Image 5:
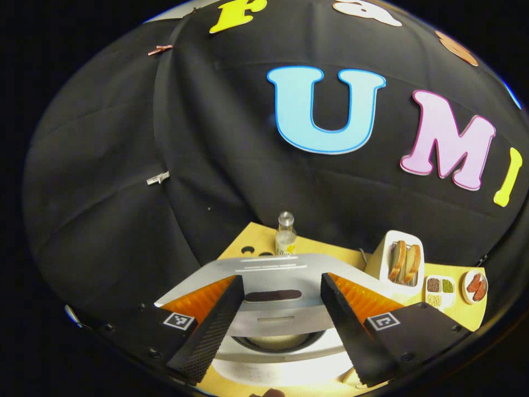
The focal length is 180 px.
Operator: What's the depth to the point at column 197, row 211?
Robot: 803 mm
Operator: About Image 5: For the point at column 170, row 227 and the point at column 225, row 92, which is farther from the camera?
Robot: the point at column 170, row 227
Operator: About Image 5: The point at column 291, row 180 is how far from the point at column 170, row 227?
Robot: 641 mm
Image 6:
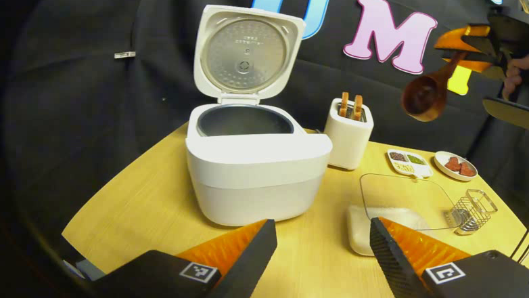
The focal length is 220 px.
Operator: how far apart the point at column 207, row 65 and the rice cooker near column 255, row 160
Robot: 314 mm
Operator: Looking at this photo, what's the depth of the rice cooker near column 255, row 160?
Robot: 293 mm
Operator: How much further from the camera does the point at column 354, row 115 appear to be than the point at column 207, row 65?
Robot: 81 mm
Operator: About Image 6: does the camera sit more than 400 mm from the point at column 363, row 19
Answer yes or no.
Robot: yes
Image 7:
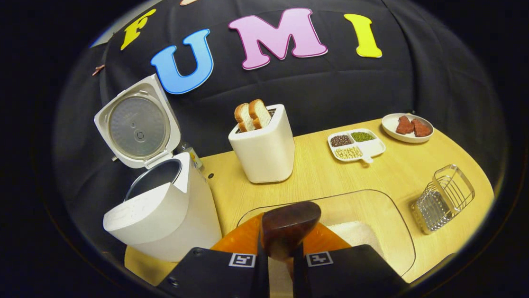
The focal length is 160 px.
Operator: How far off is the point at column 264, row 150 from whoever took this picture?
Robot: 334 mm
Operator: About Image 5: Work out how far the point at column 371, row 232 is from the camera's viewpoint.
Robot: 531 mm
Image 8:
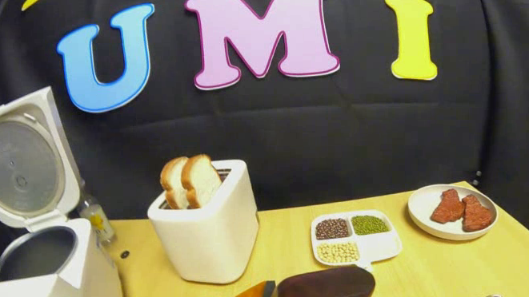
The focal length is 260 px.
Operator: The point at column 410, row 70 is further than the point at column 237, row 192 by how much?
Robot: 177 mm
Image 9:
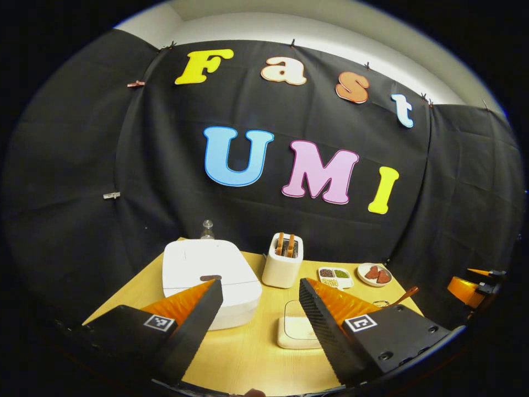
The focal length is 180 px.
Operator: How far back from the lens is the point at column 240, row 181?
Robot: 823 mm
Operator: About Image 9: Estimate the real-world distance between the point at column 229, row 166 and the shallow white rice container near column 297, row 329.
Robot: 797 mm
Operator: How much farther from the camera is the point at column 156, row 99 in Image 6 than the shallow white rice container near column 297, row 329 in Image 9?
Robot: 513 mm
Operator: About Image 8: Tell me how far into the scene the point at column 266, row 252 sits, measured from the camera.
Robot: 440 mm
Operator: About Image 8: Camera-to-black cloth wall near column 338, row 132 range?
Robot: 639 mm
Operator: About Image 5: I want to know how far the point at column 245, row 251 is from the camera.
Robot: 580 mm
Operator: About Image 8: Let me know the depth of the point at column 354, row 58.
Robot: 588 mm
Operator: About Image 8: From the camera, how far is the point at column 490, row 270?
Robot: 240 mm
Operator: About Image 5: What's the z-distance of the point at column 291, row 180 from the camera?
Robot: 564 mm
